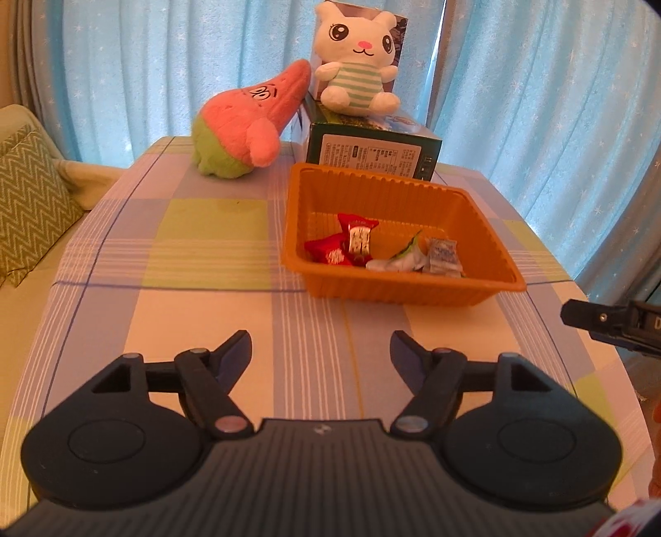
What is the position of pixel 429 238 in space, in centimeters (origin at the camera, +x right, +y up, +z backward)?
(15.2, 3.2, -41.7)

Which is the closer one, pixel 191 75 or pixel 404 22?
pixel 404 22

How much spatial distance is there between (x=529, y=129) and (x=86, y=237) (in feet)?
3.23

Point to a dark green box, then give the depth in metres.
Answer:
(372, 155), 0.421 metres

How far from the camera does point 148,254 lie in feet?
1.08

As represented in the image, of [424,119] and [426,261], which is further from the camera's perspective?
[424,119]

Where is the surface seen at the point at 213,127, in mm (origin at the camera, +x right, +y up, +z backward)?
(-165, 204, -420)

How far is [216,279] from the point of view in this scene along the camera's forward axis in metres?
0.32

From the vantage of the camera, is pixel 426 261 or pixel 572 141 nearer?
pixel 426 261

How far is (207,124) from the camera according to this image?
1.387 ft

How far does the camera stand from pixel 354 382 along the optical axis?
26.3 centimetres

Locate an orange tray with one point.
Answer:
[413, 289]

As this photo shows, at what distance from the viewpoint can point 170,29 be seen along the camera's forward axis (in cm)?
56.4

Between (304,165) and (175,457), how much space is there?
15.63 inches

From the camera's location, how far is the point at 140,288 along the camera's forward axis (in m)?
0.29

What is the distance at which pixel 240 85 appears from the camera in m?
0.69

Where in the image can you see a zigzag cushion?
(29, 194)

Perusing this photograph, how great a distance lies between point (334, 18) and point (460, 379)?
46.0cm

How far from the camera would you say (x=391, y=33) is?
397mm

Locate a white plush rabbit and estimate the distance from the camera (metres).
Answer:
[355,62], 0.358 metres

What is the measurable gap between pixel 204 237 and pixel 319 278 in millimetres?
171
